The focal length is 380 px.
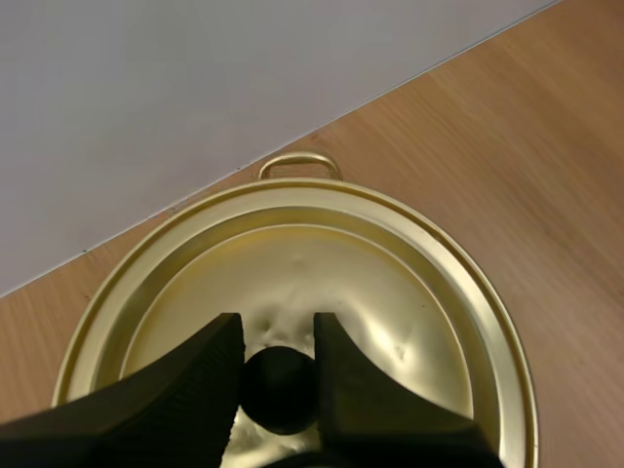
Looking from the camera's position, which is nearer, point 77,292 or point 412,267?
point 412,267

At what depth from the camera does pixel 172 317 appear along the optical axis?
15.8 cm

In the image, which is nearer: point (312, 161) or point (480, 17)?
point (312, 161)

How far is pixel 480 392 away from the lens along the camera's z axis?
5.53 inches

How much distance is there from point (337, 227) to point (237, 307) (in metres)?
0.054

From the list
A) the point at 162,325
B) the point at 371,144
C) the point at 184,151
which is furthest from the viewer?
the point at 371,144

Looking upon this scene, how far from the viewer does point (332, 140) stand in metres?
0.340

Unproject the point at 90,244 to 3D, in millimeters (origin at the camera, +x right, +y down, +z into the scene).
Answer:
(-181, 9, 298)

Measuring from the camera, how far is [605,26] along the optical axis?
38.6 centimetres

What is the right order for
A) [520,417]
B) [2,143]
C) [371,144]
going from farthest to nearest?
[371,144] → [2,143] → [520,417]

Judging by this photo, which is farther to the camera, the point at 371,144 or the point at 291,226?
the point at 371,144

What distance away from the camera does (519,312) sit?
282 mm

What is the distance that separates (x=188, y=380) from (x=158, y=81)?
184 millimetres

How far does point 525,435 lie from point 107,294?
0.162 metres

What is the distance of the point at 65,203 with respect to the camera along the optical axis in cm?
24.7

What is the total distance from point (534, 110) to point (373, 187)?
0.570ft

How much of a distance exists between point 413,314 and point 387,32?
0.228m

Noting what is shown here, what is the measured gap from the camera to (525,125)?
1.127ft

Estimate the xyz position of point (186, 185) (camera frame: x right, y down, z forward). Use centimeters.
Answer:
(-10.7, -3.8, 30.5)

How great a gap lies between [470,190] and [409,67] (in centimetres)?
12.6

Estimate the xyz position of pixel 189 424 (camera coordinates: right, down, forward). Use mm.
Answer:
(-28, 41, 81)

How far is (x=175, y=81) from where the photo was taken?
21.6 centimetres

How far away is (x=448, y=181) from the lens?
0.323 m
